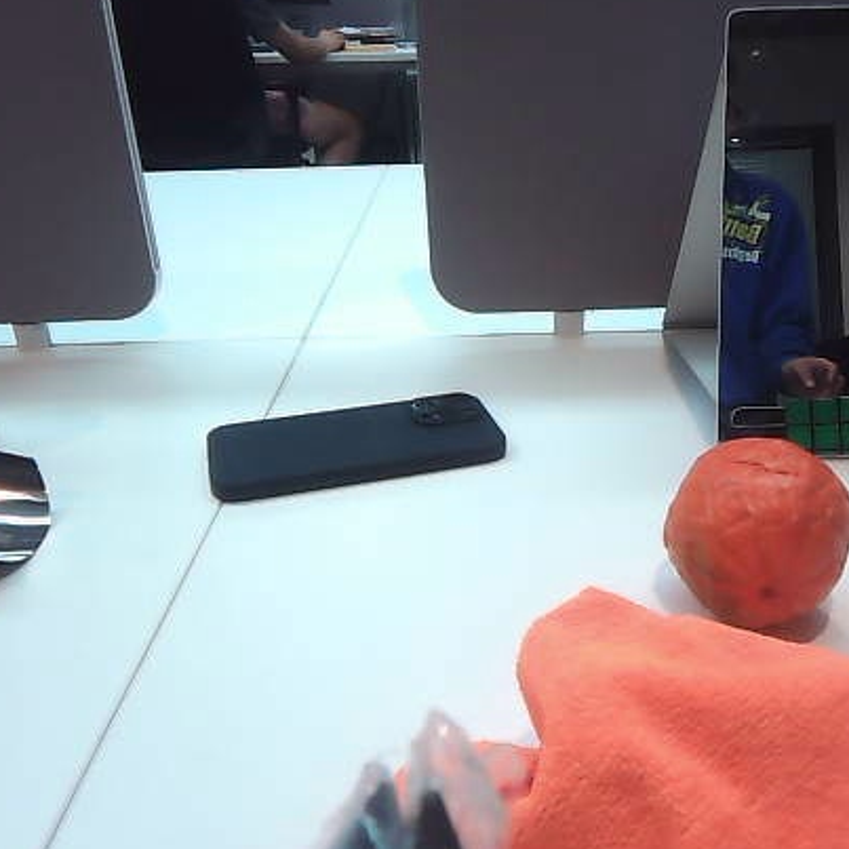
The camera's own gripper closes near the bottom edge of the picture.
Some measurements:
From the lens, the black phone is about 53.2 cm away.
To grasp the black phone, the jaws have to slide left.
